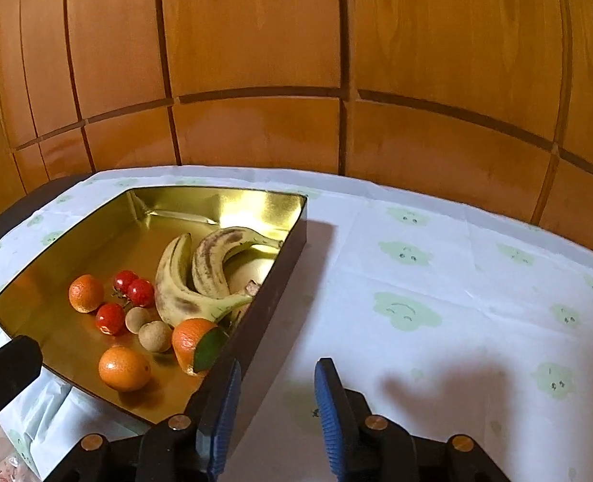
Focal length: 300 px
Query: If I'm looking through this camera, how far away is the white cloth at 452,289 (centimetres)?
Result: 29cm
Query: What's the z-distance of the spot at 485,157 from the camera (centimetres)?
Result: 42cm
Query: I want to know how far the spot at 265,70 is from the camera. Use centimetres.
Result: 48cm
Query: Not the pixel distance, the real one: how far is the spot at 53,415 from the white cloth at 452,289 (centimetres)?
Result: 41cm
